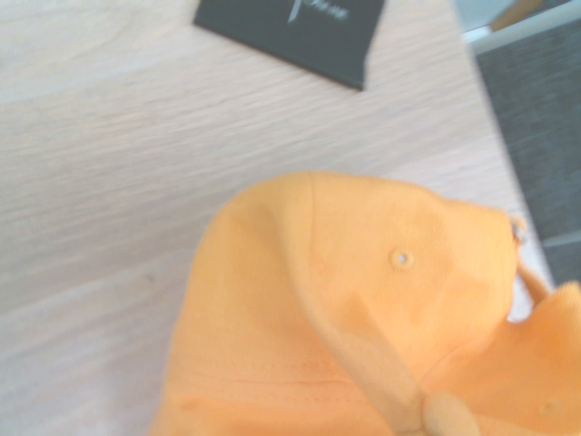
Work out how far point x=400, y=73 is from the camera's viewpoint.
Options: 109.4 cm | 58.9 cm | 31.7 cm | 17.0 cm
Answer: 31.7 cm
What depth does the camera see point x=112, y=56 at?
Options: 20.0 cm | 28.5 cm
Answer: 28.5 cm
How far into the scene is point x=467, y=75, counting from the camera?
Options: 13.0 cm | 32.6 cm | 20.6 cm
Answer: 32.6 cm
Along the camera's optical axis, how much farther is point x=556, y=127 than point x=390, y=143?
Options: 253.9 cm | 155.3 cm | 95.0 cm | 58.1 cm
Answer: 95.0 cm
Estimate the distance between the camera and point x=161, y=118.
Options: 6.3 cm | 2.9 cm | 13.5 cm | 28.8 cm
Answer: 28.8 cm
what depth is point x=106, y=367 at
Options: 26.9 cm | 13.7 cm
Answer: 26.9 cm
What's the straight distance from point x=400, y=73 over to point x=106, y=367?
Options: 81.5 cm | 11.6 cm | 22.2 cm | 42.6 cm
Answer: 22.2 cm
